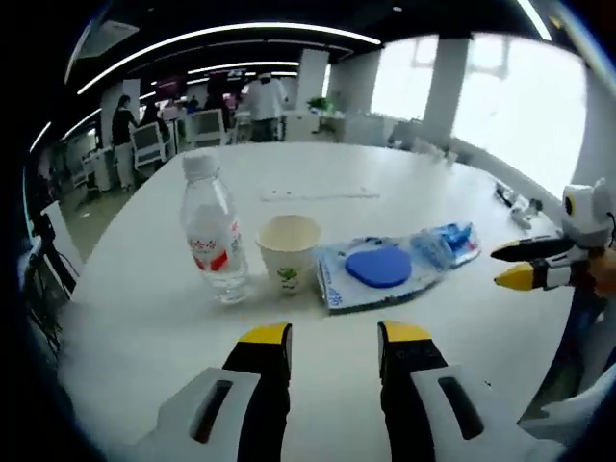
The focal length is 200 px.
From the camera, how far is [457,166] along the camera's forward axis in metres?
1.149

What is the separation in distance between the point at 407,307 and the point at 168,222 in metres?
0.468

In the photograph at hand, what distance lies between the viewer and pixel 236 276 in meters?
0.204

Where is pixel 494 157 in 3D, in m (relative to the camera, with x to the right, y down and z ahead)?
(1.899, -0.899, 1.615)

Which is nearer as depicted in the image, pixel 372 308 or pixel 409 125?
pixel 372 308

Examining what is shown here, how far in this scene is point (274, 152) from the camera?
2.451 ft

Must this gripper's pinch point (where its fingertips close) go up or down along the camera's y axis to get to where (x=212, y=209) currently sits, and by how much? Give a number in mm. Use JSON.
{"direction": "up", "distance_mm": 74}

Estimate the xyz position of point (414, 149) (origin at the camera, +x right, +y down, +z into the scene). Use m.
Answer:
(0.906, -0.903, 1.860)

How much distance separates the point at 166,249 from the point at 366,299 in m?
0.340

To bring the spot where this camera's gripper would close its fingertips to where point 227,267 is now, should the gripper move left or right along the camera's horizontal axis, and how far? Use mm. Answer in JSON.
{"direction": "left", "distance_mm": 98}

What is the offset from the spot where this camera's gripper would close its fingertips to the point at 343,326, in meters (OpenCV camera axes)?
(0.021, 0.056, 0.100)

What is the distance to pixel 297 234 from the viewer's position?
0.251 meters

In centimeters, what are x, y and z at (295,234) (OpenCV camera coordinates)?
(-4.0, -0.2, 25.1)

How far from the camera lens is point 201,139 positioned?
1938 mm

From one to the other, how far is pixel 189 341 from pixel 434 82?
362.3 cm

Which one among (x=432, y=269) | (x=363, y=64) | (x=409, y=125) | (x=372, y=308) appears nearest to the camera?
(x=372, y=308)

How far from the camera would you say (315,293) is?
0.259 metres

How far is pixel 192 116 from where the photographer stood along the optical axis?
1.703 metres

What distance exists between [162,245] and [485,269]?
0.636 metres

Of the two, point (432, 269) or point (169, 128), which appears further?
point (169, 128)

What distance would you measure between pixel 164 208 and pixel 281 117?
2822 mm

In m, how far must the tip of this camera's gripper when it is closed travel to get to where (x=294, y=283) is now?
0.119

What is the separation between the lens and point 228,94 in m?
2.339

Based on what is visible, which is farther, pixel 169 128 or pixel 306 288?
pixel 169 128

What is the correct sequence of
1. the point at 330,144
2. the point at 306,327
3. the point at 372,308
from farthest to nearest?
the point at 330,144
the point at 372,308
the point at 306,327

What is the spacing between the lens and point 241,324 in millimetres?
207

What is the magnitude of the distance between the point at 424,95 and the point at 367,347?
363.6 centimetres
